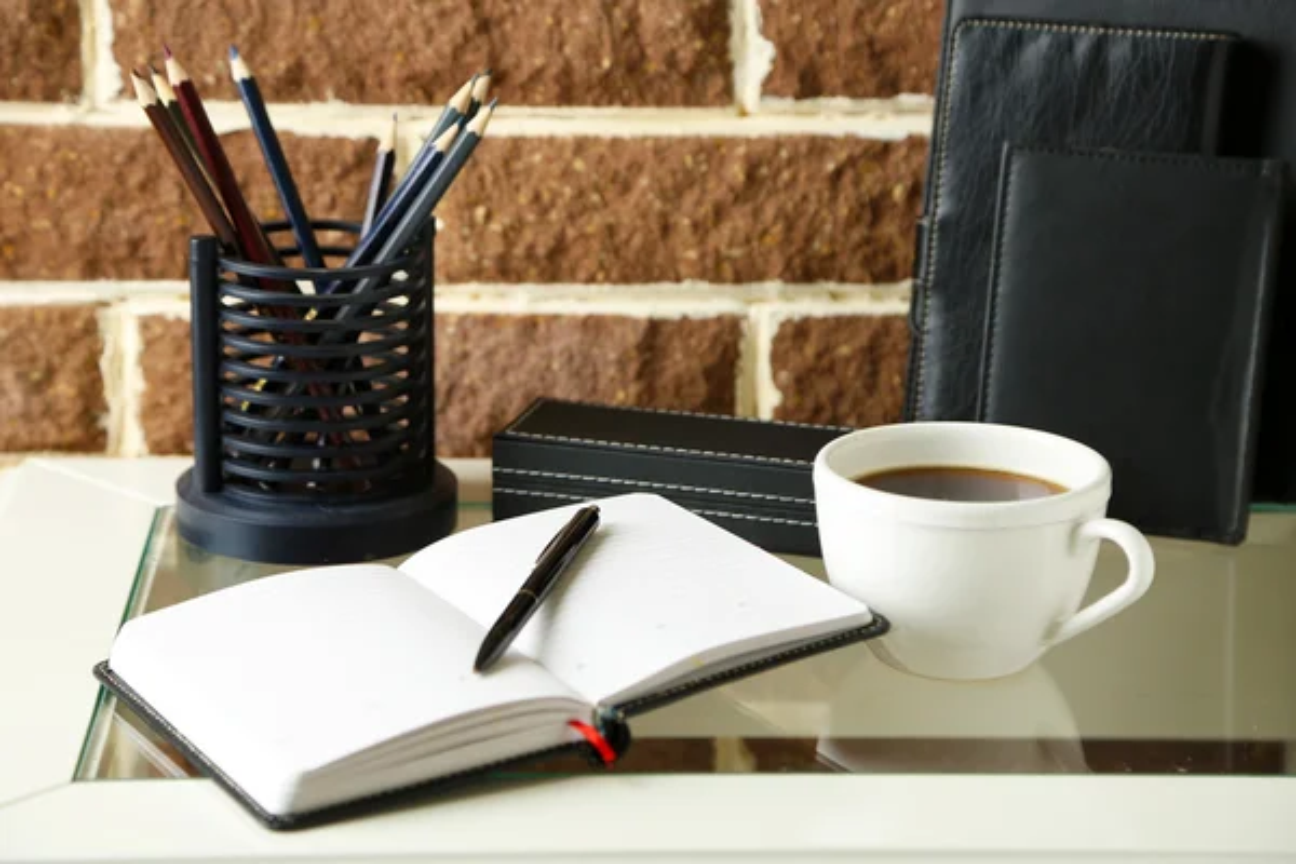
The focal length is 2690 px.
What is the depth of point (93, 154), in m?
1.044
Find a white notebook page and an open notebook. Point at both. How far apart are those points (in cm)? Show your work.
White notebook page: at (314, 670), depth ~ 78.0 cm
Open notebook: at (420, 631), depth ~ 80.5 cm
Offset in the image plane ~ 3.0 cm
Depth offset = 80.5 - 78.0 = 2.5 cm
Straight-line distance = sqrt(offset in the image plane**2 + depth offset**2) = sqrt(3.0**2 + 2.5**2) = 3.9 cm
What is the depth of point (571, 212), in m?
1.059
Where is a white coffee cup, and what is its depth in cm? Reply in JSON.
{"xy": [970, 545], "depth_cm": 80.7}
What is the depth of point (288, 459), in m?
0.940
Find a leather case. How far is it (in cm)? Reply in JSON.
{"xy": [1037, 115], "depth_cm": 95.5}
